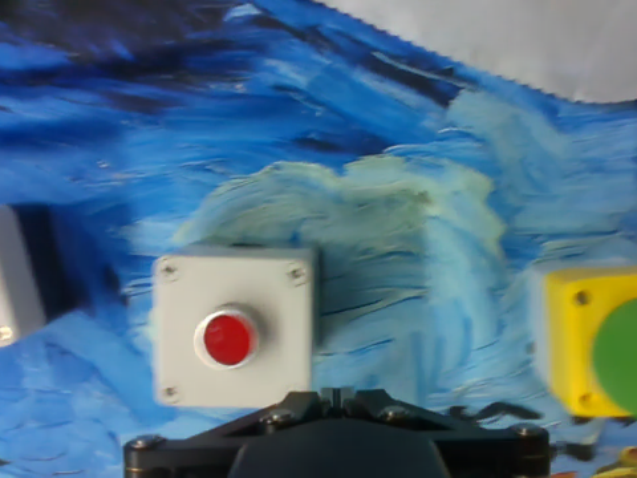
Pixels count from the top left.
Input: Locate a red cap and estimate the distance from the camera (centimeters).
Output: [234, 329], 27.6 cm
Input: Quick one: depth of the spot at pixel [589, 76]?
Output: around 34.2 cm
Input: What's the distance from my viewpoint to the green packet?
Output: I can't spot any green packet.
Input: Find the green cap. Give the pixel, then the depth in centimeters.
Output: [621, 341], 27.8 cm
